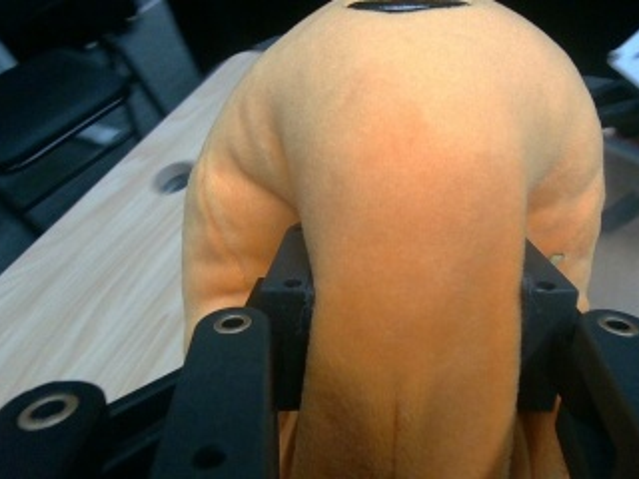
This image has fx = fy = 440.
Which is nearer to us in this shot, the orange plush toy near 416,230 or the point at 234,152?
orange plush toy near 416,230
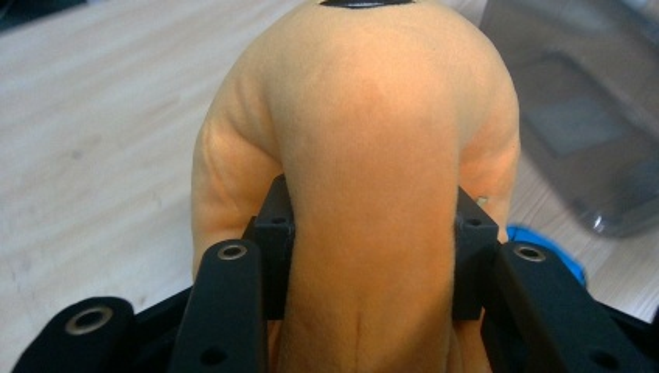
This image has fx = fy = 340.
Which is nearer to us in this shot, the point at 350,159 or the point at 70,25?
point at 350,159
